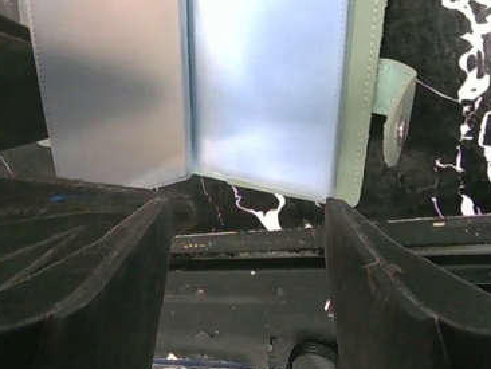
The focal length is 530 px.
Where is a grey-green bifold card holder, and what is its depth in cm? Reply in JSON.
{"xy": [204, 53], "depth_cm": 20.5}
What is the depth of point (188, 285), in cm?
28.1
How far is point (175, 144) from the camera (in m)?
0.221
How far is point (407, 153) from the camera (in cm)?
20.7
